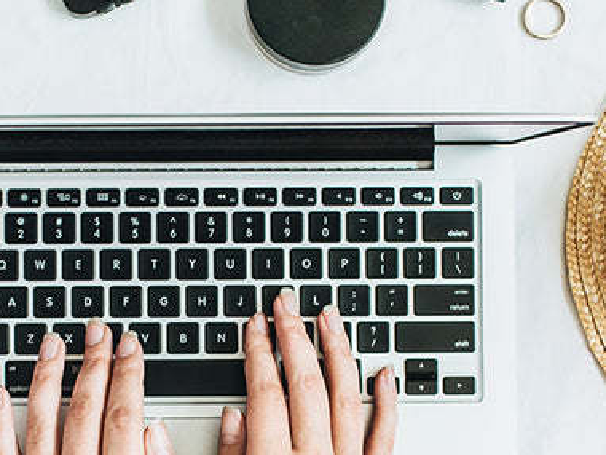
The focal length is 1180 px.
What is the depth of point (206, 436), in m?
0.606
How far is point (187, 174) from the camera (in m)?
0.599
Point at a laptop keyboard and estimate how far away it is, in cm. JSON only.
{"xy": [198, 278], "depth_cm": 59.9}
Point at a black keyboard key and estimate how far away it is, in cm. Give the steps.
Location: (196, 377)
Opposite edges: (145, 377), (247, 379)
Size in pixels = √((247 − 145)² + (379 − 377)²) = 102 px
True size ≈ 5.2 cm
Distance = focal length × true size / size in pixels = 1180 × 5.2 / 102 = 60.2 cm
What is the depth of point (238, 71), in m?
0.627
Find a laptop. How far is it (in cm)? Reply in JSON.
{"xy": [198, 292], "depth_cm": 59.8}
